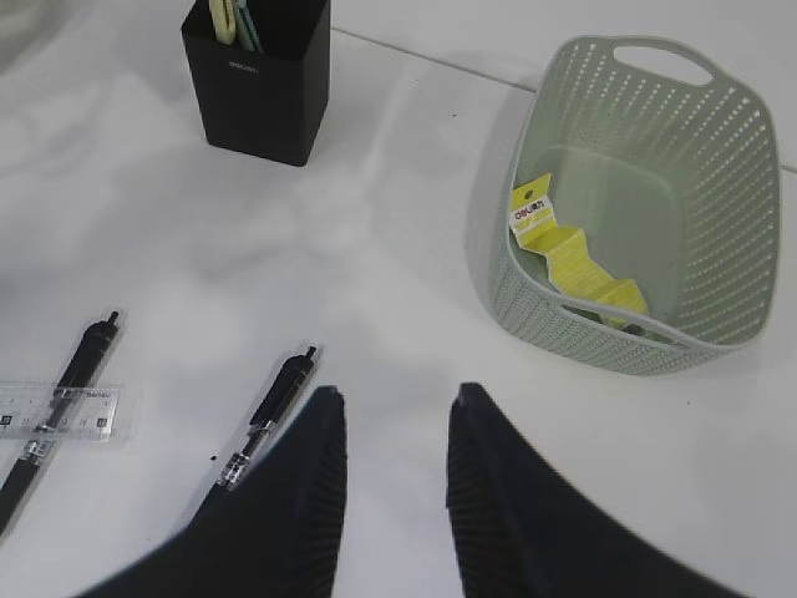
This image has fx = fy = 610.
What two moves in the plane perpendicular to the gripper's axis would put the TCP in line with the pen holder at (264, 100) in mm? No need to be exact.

left 77 mm, up 13 mm

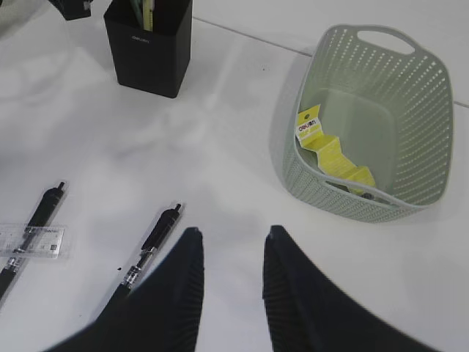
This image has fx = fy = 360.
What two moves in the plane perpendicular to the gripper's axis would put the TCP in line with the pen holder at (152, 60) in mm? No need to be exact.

left 82 mm, up 11 mm

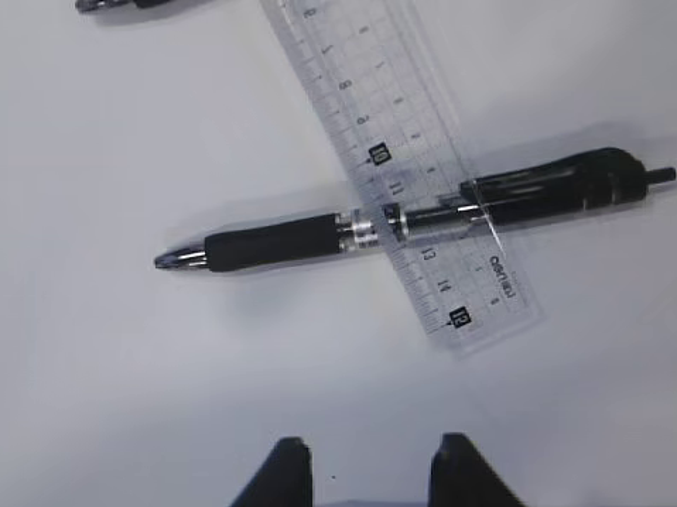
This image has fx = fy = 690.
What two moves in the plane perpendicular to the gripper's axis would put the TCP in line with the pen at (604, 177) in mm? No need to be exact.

right 66 mm, up 29 mm

